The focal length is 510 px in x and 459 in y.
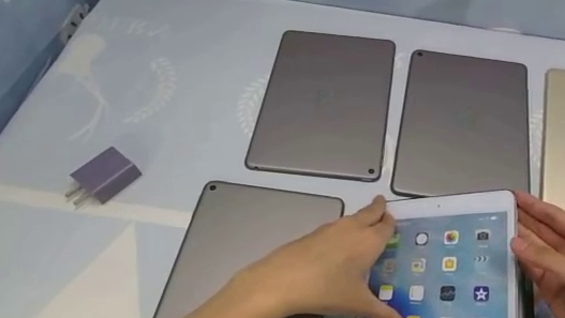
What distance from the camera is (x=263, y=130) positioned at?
20.79 inches

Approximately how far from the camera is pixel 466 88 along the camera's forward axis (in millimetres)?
530

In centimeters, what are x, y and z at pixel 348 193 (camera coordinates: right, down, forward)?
(6.3, 3.6, 47.9)

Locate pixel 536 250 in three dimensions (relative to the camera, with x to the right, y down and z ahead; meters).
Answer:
(0.169, 0.069, 0.323)

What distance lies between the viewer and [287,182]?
49.2cm

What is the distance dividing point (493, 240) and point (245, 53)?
35.6cm

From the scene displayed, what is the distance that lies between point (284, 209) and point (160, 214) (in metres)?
0.11

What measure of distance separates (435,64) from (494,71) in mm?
68

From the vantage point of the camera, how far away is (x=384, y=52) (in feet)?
1.86

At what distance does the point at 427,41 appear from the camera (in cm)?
56.8

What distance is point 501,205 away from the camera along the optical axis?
0.39 metres

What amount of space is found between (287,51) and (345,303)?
1.101 feet

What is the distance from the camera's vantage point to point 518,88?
0.52m

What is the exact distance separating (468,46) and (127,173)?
394mm

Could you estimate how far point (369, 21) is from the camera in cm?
59.5

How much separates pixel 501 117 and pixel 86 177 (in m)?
0.41

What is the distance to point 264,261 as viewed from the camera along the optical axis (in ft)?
1.17

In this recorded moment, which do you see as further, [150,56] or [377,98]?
[150,56]

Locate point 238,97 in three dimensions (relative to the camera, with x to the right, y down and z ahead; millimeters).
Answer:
(-46, -73, 552)
